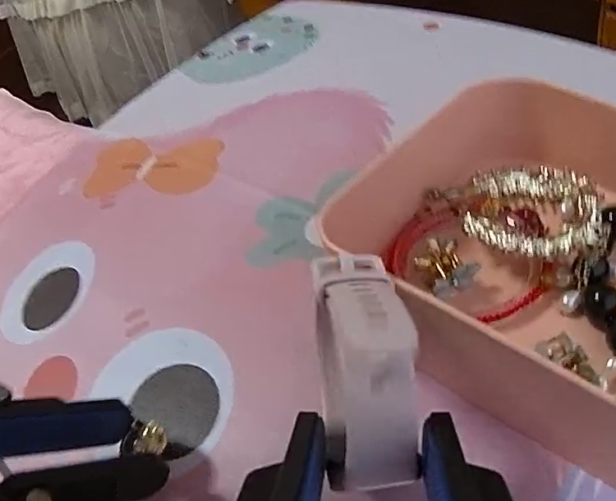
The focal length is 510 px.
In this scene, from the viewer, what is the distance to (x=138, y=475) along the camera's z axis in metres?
0.138

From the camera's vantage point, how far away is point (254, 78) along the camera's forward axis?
349 millimetres

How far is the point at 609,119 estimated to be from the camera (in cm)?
18.0

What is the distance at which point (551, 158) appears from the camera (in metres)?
0.217

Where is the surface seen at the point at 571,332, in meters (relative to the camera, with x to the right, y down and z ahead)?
(0.094, 0.028, 0.160)

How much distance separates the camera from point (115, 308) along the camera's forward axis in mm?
227

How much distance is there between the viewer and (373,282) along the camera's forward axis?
0.416 feet

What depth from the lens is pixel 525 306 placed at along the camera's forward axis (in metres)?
0.172

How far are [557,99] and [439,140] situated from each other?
59mm

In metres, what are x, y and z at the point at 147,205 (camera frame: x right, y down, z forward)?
(-0.091, -0.026, 0.274)

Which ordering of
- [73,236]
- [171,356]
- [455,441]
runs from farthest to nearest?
[73,236] → [171,356] → [455,441]

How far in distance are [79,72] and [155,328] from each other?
169.7 centimetres

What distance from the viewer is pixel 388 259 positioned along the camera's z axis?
0.198 meters

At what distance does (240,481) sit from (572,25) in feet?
2.652

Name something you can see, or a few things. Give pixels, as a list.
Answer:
- red cord (512, 310)
- pale pink silicone smartwatch (367, 371)
- gold chain bracelet (535, 215)

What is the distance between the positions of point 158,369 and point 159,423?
25 millimetres

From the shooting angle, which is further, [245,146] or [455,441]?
[245,146]

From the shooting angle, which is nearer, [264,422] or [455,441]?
[455,441]
